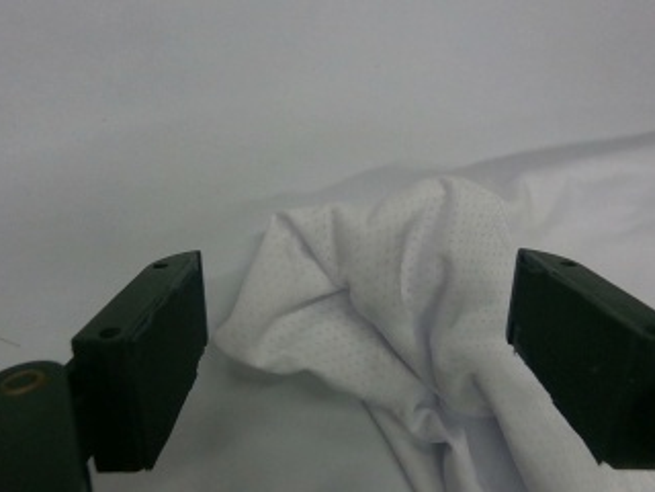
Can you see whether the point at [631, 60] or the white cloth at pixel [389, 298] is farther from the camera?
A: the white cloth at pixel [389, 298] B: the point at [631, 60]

B

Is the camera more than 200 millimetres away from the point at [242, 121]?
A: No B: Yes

A

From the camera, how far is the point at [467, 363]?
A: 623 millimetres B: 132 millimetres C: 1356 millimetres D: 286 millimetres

B

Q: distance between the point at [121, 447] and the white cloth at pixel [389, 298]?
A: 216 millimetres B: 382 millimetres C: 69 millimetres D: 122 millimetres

C

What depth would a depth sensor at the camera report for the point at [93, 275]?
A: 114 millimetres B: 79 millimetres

A

